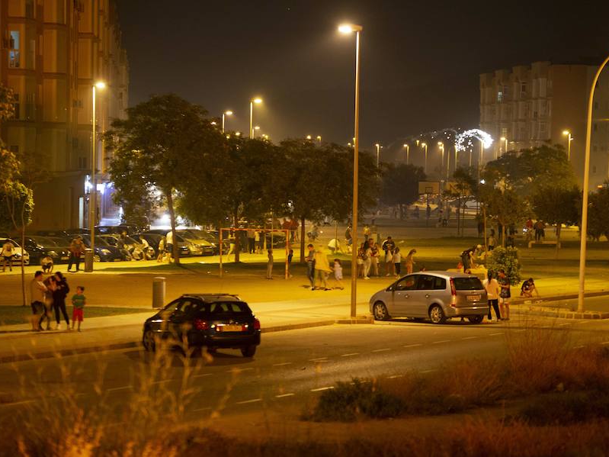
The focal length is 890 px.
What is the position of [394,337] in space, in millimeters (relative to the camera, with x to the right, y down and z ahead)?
(2289, 2774, 22609)

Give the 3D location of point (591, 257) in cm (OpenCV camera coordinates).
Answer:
(1827, 185, 5652)

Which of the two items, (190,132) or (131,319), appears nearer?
(131,319)

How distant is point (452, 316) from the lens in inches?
1000

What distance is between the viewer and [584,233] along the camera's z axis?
2773 cm

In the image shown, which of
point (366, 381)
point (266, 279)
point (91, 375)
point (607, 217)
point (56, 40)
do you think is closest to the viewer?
point (366, 381)

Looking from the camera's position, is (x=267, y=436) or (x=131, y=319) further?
(x=131, y=319)

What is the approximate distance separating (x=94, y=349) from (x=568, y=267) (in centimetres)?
3499

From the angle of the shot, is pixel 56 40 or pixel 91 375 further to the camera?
pixel 56 40

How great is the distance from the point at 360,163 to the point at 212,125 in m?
8.05

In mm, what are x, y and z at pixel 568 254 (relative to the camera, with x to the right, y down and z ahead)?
(17313, 1697, 58063)

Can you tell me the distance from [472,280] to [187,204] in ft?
68.3

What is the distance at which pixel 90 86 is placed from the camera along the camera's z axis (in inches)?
2887

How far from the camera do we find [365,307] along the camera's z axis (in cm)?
2991

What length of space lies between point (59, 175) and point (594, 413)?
6022cm

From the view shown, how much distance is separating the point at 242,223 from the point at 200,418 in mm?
39361

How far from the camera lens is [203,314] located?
18641 mm

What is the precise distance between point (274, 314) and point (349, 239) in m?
29.5

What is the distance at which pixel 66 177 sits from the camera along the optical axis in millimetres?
68761

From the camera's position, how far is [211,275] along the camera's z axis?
40.2 meters

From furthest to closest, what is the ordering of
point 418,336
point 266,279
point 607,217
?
point 607,217 → point 266,279 → point 418,336

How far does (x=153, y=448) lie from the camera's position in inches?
309

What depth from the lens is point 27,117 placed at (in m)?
65.0
